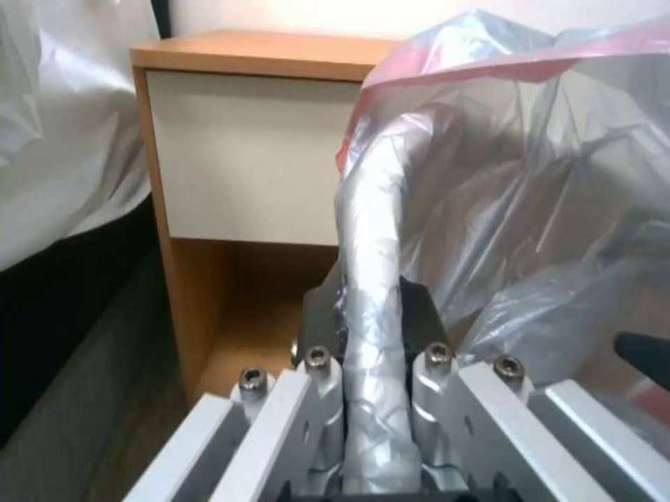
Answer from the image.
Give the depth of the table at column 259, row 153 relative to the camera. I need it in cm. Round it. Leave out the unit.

39

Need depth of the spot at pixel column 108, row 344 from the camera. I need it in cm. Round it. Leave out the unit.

52

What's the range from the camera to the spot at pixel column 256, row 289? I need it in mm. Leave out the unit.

735

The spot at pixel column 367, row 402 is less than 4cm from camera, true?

No

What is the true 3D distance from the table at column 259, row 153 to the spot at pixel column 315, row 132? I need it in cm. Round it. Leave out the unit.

7

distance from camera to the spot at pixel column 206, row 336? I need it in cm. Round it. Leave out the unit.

58

